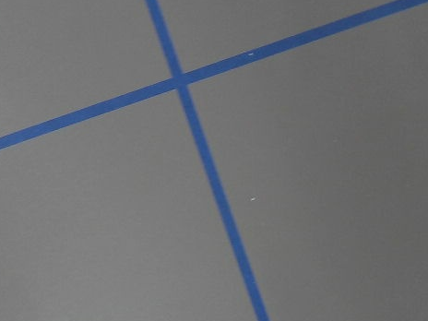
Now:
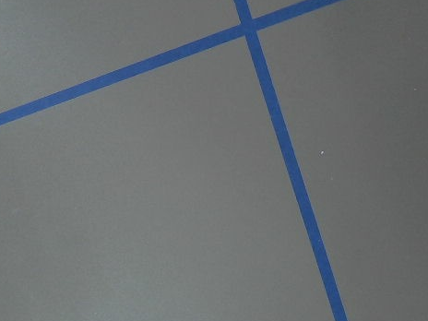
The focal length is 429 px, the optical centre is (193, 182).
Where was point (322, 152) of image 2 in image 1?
[252, 198]
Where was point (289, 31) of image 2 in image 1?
[217, 85]
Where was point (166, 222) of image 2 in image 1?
[104, 269]
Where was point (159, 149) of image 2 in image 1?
[95, 197]
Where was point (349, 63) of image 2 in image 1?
[274, 115]
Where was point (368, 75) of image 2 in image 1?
[291, 126]
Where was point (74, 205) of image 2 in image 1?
[10, 254]
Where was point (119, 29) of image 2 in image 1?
[54, 81]
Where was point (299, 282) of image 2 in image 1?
out of view
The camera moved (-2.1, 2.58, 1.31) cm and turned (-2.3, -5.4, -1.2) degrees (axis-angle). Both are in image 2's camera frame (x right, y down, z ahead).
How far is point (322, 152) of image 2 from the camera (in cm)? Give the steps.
In image 1: (252, 198)
Lens distortion: small
Corrected for the turn = (252, 198) rotated by (2.3, 5.4, 1.2) degrees = (294, 183)
Disparity in y = 183 - 152 = 31 px
Pixels from centre = 183 - 182 = 1 px
Depth = (focal length * move down - pixels from centre * move ahead) / disparity = (429 * 2.58 - 1 * 1.31) / 31 = (1106.82 - 1.31) / 31 = 1105.51 / 31 = 35.7 cm
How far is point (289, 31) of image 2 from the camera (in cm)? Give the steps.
In image 1: (217, 85)
Lens distortion: small
Corrected for the turn = (217, 85) rotated by (2.3, 5.4, 1.2) degrees = (261, 67)
Disparity in y = 67 - 31 = 36 px
Pixels from centre = 67 - 182 = -115 px
Depth = (focal length * move down - pixels from centre * move ahead) / disparity = (429 * 2.58 - (-115) * 1.31) / 36 = (1106.82 - (-150.65)) / 36 = 1257.47 / 36 = 34.9 cm
